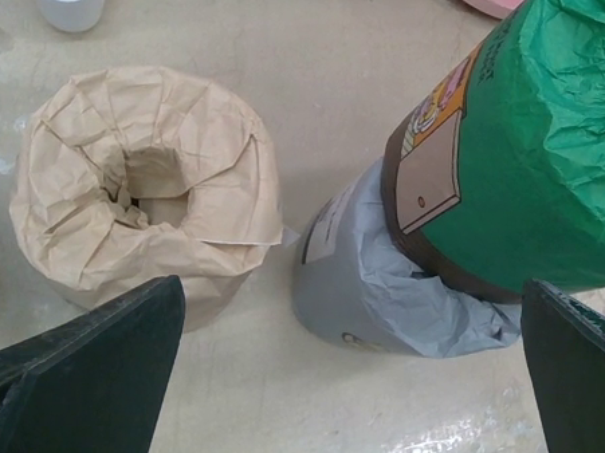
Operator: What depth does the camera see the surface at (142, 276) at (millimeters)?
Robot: 234 mm
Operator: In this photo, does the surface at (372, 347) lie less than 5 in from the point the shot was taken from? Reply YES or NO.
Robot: NO
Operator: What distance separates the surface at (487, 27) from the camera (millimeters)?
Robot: 450 mm
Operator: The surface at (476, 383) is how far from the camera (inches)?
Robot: 15.5 in
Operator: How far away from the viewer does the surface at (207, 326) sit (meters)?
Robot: 0.357 m
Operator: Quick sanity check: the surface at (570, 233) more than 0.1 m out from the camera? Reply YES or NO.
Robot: YES
